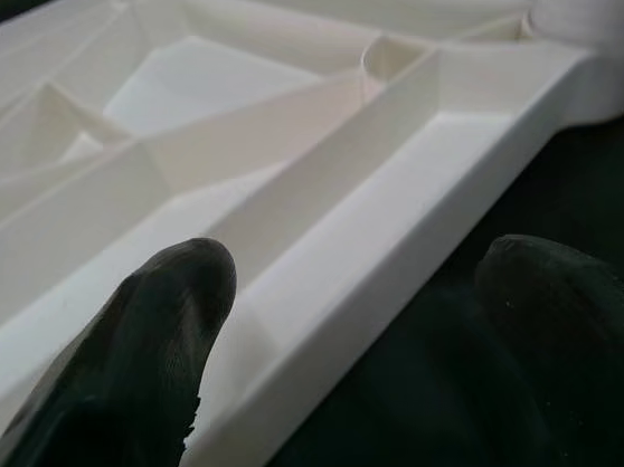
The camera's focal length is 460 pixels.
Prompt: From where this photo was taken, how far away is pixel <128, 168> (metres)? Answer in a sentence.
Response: From where the picture was taken, pixel <128, 168> is about 0.186 metres away.

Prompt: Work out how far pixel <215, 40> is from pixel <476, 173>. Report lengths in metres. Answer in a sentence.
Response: The distance separating pixel <215, 40> and pixel <476, 173> is roughly 0.220 metres.

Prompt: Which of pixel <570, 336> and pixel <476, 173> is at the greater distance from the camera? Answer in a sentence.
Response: Between pixel <570, 336> and pixel <476, 173>, the one lying at greater depth is pixel <476, 173>.

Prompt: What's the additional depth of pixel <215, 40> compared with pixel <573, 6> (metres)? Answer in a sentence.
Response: Along the depth axis, pixel <215, 40> lies beyond pixel <573, 6> by 0.135 metres.

